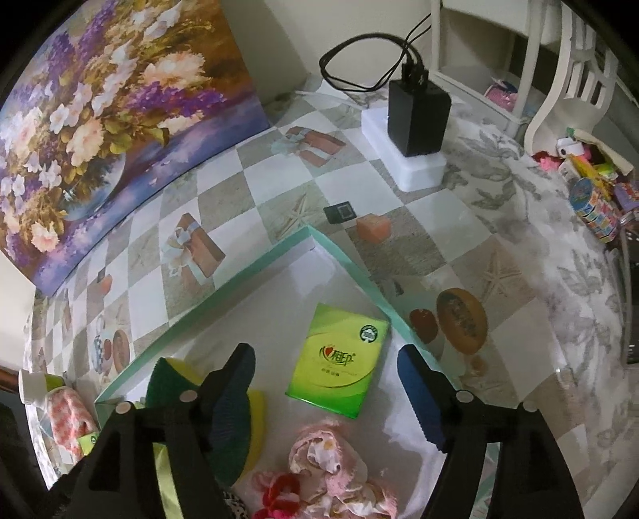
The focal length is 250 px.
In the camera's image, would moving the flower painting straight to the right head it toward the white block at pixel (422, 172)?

yes

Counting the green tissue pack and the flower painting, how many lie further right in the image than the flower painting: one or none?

one

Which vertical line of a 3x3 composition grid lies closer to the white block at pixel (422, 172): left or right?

right

